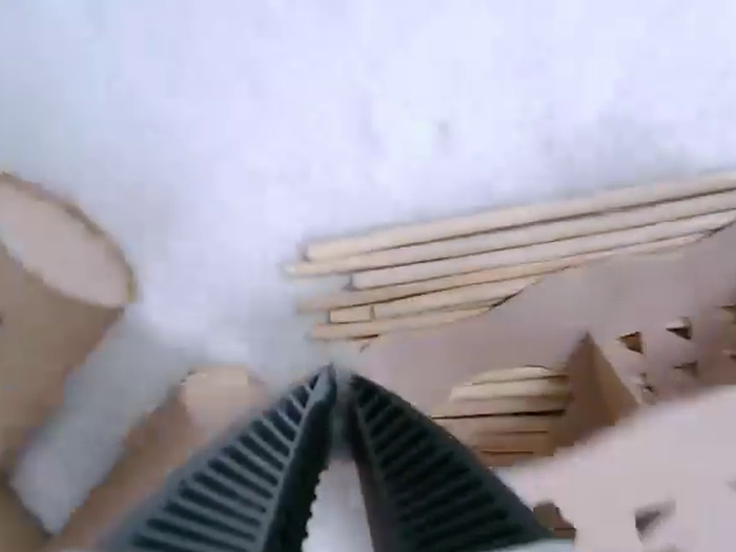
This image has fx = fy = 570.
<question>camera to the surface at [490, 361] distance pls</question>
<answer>19.3cm</answer>
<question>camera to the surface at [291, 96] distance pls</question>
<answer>16.9cm</answer>
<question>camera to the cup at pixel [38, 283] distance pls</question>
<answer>14.2cm</answer>
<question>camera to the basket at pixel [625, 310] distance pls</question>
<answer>18.5cm</answer>
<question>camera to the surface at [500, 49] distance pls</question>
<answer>16.4cm</answer>
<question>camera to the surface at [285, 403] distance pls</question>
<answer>11.5cm</answer>
